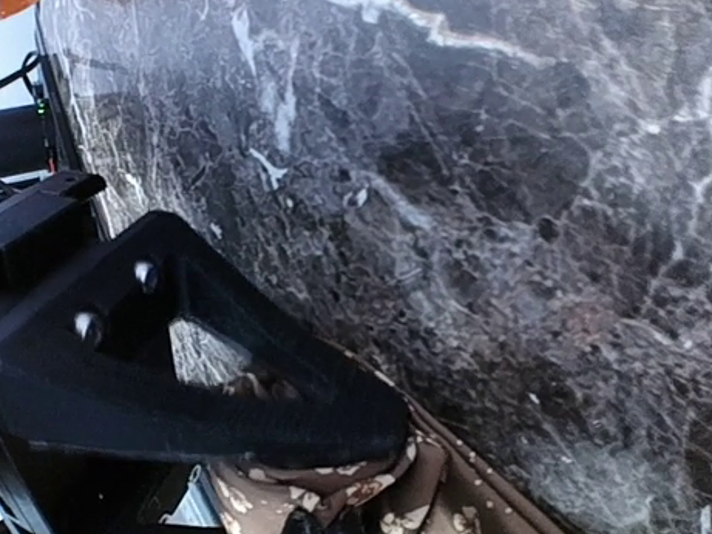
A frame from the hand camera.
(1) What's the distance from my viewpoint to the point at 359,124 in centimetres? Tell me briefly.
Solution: Roughly 10.0 cm.
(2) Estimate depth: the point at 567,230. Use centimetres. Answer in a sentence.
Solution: That's 7.0 cm.
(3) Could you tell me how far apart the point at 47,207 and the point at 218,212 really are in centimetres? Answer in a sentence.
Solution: They're about 6.2 cm apart.
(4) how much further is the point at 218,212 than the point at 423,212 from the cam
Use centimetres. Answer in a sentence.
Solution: The gap is 7.2 cm.
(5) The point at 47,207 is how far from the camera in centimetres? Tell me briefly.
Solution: Roughly 10.9 cm from the viewpoint.
